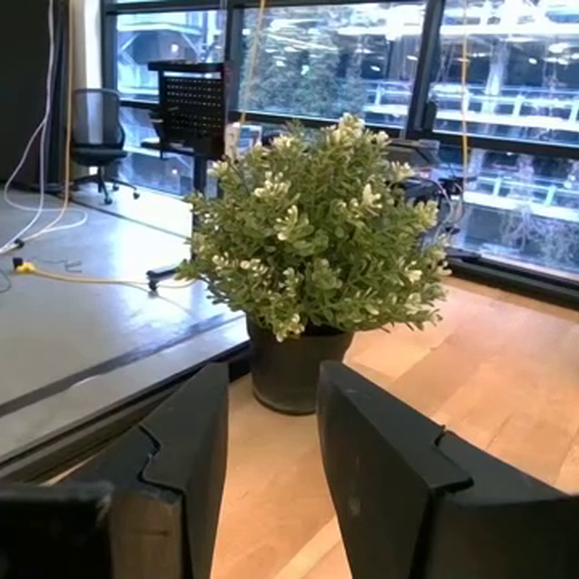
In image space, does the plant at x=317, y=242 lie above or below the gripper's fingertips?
above
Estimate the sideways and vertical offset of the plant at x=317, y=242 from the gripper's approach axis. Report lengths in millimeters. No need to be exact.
right by 43 mm, down by 22 mm
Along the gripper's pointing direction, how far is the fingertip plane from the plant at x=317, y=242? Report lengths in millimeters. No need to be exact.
212 mm
